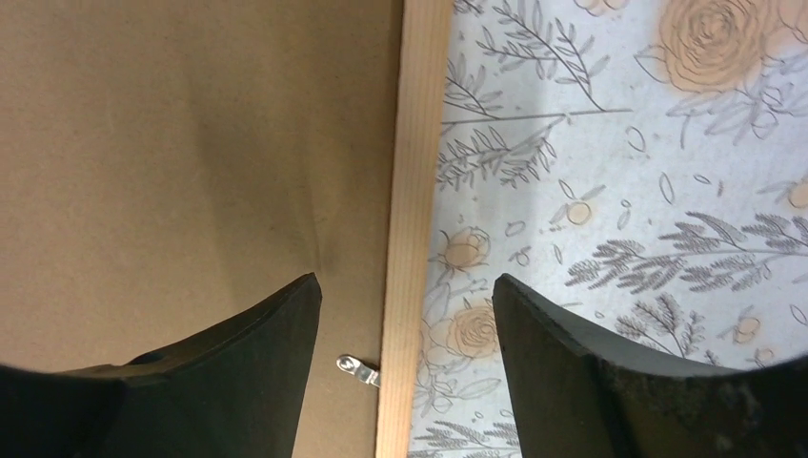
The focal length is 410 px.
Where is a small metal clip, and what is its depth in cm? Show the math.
Position in the image: (349, 364)
Edge pixels: (337, 357), (380, 382)
Size in the image = sqrt((380 - 337)^2 + (382 - 357)^2) = 50 px
True size ≈ 2.2 cm
Depth = focal length * true size / size in the image = 410 * 2.2 / 50 = 18.0 cm
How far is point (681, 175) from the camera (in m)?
0.16
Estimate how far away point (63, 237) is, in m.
0.16
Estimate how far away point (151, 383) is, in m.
0.05
